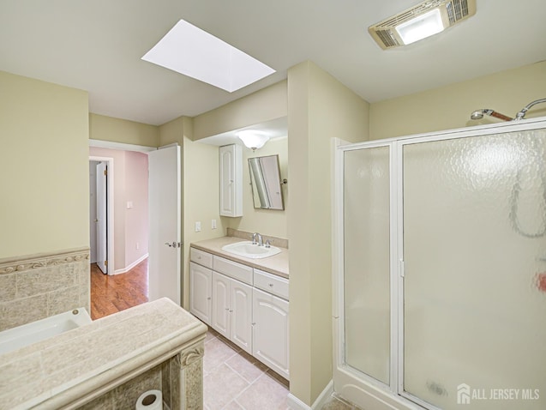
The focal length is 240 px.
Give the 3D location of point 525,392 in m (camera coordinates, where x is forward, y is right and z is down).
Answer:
(1.27, 1.33, 0.99)

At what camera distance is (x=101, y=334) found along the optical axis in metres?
0.75

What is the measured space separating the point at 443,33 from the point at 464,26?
9cm

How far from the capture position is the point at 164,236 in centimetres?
279

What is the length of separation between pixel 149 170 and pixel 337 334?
108 inches

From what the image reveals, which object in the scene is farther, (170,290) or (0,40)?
(170,290)

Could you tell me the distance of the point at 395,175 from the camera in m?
1.60

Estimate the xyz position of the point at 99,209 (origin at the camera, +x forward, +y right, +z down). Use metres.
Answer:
(4.64, -3.32, 0.09)

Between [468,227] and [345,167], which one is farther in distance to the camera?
[345,167]

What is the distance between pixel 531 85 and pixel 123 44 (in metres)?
2.57

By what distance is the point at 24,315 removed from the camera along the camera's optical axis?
5.67 ft

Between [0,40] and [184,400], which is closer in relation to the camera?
[184,400]

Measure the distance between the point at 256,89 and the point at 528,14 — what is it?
1.58 m

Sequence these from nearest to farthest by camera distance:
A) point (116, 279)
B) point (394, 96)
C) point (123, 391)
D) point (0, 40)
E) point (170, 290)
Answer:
point (123, 391) < point (0, 40) < point (394, 96) < point (170, 290) < point (116, 279)

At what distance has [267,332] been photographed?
1.95 meters

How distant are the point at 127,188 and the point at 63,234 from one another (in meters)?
2.80

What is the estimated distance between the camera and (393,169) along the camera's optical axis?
1601 mm

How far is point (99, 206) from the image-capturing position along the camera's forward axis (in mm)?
4690

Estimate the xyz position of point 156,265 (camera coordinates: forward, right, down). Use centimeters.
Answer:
(293, -141, 73)

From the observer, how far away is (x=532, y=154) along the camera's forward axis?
121cm

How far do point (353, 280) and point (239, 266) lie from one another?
96 cm

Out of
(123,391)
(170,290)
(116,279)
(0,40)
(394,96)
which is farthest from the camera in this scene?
(116,279)

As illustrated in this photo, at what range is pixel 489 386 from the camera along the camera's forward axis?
1.35 metres
